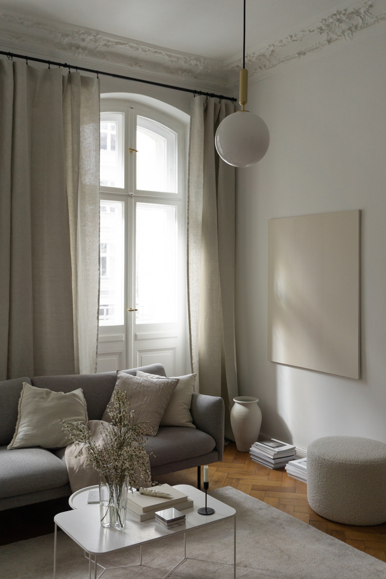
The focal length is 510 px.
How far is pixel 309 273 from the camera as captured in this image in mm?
3941

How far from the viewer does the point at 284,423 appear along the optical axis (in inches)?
168

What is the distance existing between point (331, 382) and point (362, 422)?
1.21 feet

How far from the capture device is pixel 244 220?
4.72m

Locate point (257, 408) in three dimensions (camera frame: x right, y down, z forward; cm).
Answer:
(56, 101, 432)

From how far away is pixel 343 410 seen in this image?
3.68 meters

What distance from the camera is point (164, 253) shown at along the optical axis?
475 cm

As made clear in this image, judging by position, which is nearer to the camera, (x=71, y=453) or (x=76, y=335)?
(x=71, y=453)

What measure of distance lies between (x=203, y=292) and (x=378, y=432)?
1.92 metres

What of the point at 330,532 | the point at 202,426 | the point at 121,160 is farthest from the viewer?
the point at 121,160

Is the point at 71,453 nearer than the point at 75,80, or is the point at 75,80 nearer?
the point at 71,453

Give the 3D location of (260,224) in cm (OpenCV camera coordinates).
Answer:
(60, -59, 452)

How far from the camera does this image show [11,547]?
2.71 meters

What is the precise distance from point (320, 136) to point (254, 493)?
2672mm

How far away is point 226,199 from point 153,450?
8.17 ft

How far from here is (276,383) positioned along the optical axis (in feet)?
14.2

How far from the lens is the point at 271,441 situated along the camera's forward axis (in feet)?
13.7

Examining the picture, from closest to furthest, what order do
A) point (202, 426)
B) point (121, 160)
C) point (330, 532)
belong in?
point (330, 532)
point (202, 426)
point (121, 160)

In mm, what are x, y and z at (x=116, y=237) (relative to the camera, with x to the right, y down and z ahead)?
(-681, -457, 4465)

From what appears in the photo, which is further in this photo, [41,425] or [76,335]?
[76,335]

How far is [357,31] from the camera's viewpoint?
354 cm

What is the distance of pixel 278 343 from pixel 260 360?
337 mm

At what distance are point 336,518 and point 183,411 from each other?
1.18 m
